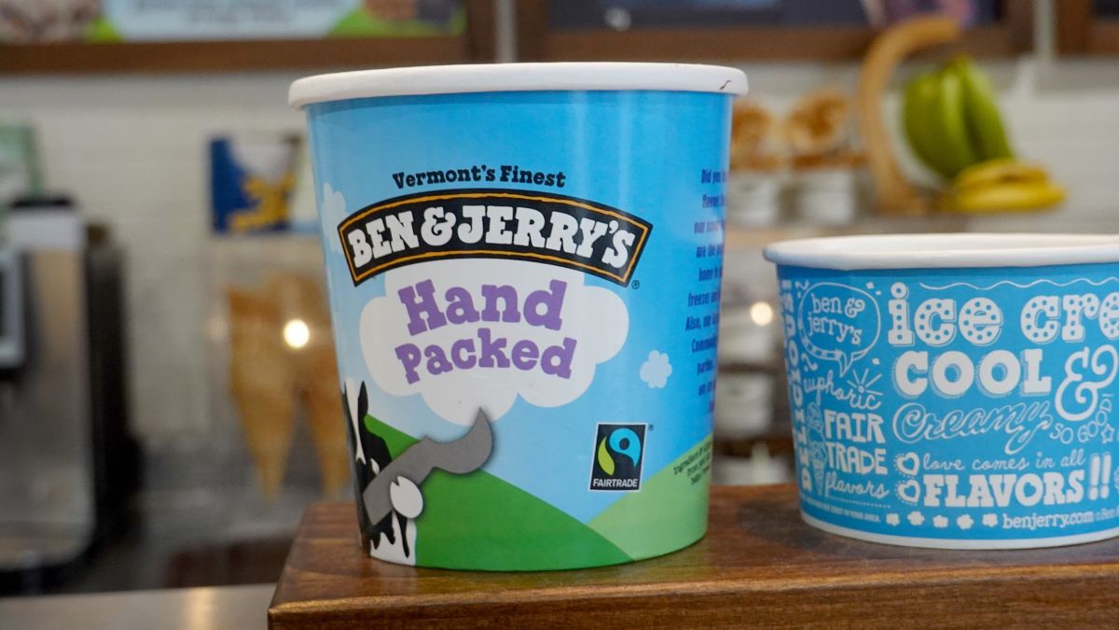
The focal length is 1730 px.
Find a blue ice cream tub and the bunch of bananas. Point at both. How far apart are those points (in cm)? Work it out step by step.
Blue ice cream tub: at (524, 305), depth ≈ 45.9 cm
Bunch of bananas: at (970, 143), depth ≈ 140.1 cm
Offset in the image plane ≈ 36.8 cm
Depth offset = 140.1 - 45.9 = 94.2 cm
Total distance = √(offset in the image plane² + depth offset²) = √(36.8² + 94.2²) = 101.1 cm
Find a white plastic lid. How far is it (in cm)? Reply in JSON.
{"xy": [516, 78], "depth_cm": 44.9}
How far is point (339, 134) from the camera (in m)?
0.474
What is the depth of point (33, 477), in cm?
114.2
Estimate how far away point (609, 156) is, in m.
0.458
